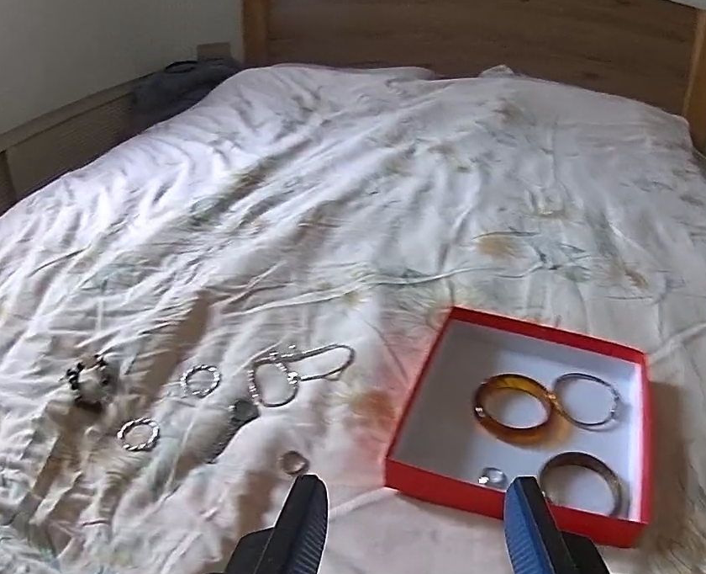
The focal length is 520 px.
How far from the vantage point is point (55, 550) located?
1.083 feet

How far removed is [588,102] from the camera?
137.6 centimetres

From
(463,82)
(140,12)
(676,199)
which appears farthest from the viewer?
(140,12)

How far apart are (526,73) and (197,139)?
1.18 m

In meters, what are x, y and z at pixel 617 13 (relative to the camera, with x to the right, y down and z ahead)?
(0.898, -1.027, 1.504)

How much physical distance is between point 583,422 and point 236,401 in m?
0.33

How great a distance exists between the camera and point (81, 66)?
168.8cm

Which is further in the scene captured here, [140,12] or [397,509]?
[140,12]

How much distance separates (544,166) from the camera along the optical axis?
105.9 cm

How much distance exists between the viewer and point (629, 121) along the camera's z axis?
4.326 ft

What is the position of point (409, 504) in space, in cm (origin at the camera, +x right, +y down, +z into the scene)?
(4.2, 16.8, 37.6)

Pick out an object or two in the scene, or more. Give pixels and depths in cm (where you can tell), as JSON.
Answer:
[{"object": "red box", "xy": [433, 482], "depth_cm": 35.7}, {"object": "limp chain", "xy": [311, 364]}, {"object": "rigid amber bangle", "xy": [518, 412]}, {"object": "beaded bracelet", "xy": [90, 379]}]

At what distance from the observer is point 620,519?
0.999 ft

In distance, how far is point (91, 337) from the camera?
1.832 ft

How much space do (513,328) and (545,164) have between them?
703mm

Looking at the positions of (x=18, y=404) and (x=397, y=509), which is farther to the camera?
(x=18, y=404)

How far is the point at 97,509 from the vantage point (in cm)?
37.5

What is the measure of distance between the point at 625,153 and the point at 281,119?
930 mm
